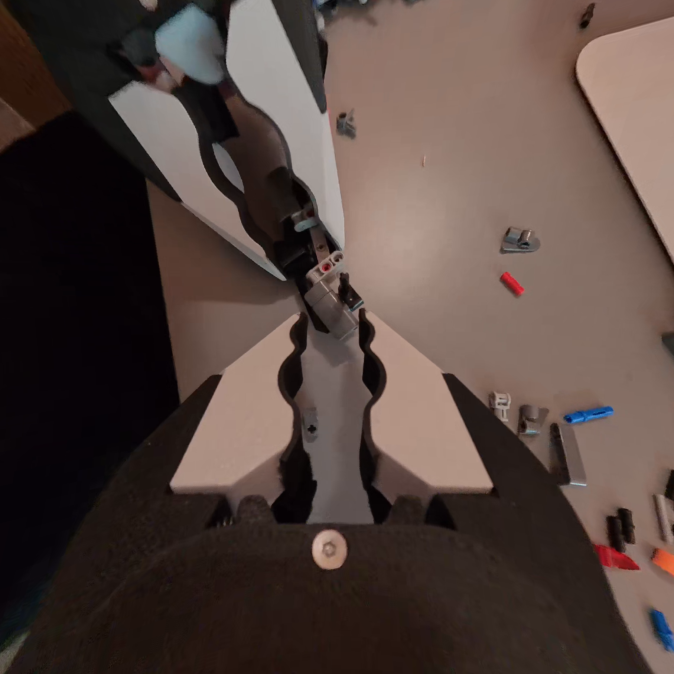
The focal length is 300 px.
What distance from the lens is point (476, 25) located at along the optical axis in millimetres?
224

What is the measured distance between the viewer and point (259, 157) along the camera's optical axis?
0.679ft

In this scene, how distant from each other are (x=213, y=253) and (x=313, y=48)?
12.0 cm

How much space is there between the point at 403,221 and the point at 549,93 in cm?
14.0

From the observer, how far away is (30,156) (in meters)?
0.230

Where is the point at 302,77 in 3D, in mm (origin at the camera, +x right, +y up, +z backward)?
(-14, 100, -118)

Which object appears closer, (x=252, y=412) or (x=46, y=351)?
(x=252, y=412)

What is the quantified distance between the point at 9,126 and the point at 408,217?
1.755 meters

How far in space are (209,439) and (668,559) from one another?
22.8 cm

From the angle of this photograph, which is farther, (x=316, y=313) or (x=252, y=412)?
(x=316, y=313)

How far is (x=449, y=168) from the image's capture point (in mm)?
202

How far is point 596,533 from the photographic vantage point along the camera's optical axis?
15.8 centimetres

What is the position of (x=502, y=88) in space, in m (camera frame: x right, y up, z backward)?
(0.115, 0.172, -0.213)

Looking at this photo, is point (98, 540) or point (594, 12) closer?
point (98, 540)

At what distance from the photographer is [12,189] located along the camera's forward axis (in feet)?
0.635

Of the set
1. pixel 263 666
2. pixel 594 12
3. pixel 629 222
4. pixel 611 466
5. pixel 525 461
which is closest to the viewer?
pixel 263 666

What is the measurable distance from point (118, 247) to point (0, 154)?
0.533 ft

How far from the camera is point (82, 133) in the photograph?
26.8 cm

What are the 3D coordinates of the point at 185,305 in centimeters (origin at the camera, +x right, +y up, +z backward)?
(-9.5, 1.9, -18.6)

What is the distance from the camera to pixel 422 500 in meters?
0.063

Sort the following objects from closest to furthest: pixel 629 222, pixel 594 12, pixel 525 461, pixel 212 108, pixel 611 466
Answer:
pixel 525 461
pixel 212 108
pixel 611 466
pixel 629 222
pixel 594 12

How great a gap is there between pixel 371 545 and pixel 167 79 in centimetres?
18.2

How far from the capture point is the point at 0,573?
14.7cm
